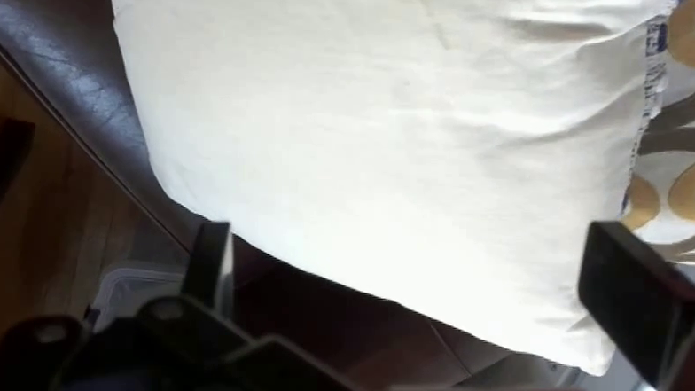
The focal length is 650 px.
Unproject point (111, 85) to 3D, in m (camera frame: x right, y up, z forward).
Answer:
(-0.259, 0.121, 0.688)

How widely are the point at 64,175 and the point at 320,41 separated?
39.52 inches

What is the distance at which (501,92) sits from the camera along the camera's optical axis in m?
0.385

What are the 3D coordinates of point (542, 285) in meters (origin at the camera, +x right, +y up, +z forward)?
(0.127, -0.059, 0.447)

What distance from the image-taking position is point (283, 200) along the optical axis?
513 mm

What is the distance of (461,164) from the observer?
417 millimetres

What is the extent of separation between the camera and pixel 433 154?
421 millimetres

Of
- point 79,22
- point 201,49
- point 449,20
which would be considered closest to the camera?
point 449,20

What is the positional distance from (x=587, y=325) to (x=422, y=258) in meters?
0.118

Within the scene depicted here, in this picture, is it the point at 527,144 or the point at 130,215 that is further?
the point at 130,215

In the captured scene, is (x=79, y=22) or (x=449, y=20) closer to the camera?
(x=449, y=20)

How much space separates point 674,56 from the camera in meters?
0.462

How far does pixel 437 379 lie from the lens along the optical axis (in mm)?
752

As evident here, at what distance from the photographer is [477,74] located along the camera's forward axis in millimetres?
384

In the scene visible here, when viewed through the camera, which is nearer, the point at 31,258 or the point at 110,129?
the point at 110,129

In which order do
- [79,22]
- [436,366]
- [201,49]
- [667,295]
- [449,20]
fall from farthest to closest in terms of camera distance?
[436,366]
[79,22]
[201,49]
[449,20]
[667,295]

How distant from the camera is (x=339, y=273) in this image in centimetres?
52.8

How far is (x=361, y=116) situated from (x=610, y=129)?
0.149 meters

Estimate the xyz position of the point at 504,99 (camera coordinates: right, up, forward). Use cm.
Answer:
(9.0, 5.6, 38.7)

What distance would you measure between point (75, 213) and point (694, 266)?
1.096 metres

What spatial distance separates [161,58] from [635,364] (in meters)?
0.463

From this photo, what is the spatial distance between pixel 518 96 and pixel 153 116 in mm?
333

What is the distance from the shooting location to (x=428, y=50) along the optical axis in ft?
1.270
